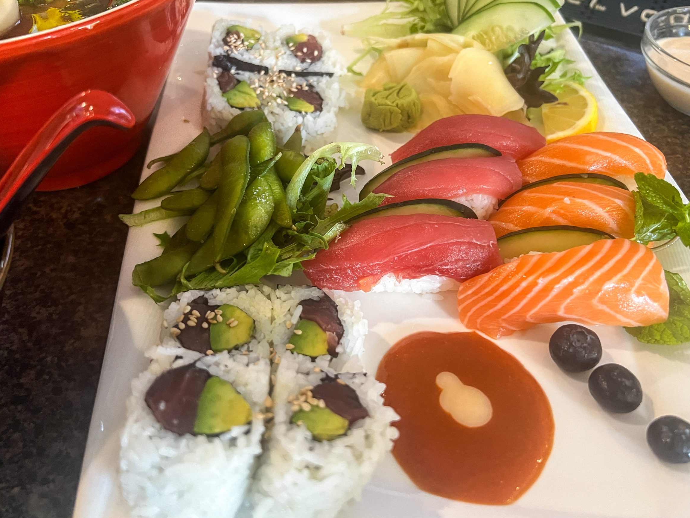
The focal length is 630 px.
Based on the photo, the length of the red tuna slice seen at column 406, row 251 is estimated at seven centimetres.
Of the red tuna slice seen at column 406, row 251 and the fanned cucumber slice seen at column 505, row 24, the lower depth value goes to the red tuna slice.
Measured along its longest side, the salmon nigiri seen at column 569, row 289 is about seven centimetres.
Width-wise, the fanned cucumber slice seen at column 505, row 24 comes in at two centimetres.
